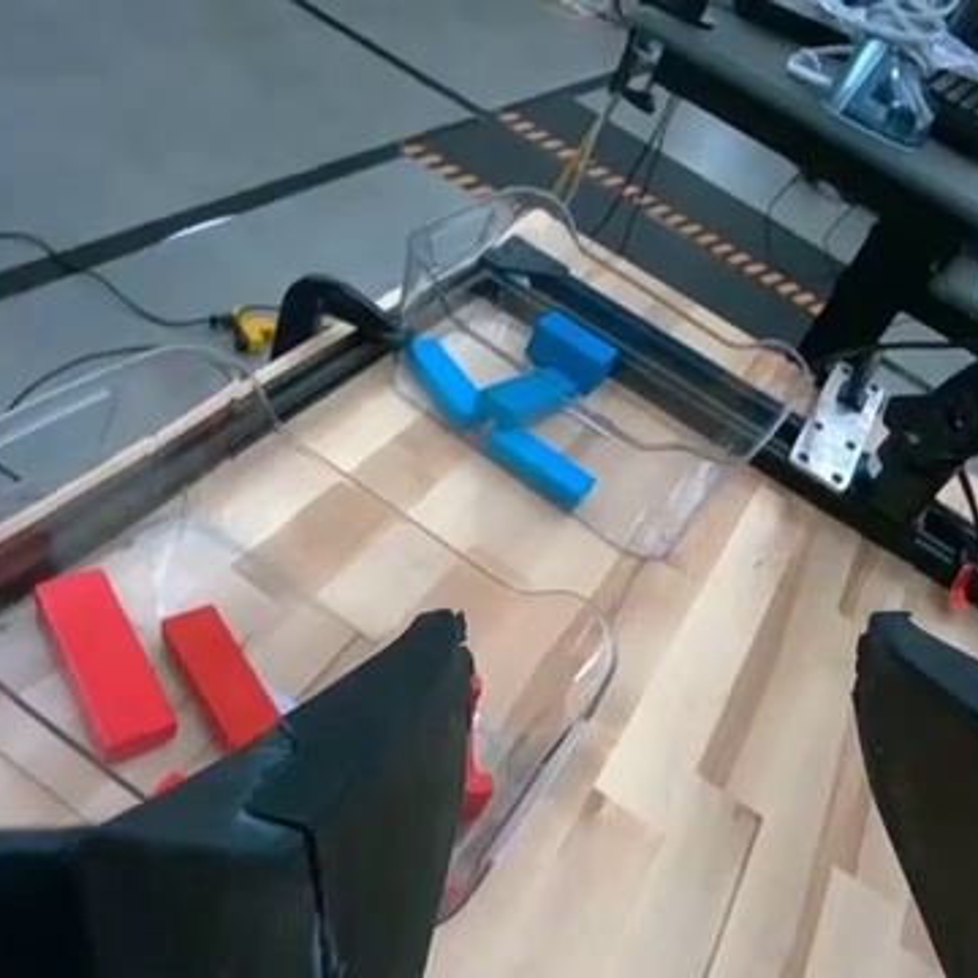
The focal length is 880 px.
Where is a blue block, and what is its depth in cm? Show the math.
Pixel: (528, 457)
Endpoints: (490, 430), (583, 496)
Apparent span = √((583 − 490)² + (496 − 430)²) = 114 px
Real span ≈ 7.6 cm
Depth = focal length × real span ÷ apparent span = 880 × 7.6 ÷ 114 = 58.7 cm
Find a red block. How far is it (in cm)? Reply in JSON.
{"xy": [129, 715], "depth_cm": 36.8}
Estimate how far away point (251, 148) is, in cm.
238.9
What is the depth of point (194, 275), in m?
1.935
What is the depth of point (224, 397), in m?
0.504
